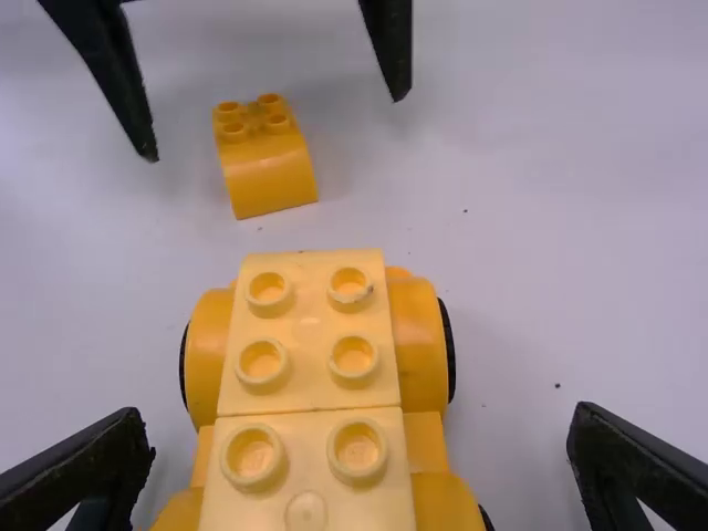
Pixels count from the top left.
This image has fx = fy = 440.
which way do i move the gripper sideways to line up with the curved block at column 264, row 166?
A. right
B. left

B

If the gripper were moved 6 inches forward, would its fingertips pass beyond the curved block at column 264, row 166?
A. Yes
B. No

A

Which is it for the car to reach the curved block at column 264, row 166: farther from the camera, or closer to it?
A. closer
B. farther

B

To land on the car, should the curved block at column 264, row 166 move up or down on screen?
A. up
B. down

B

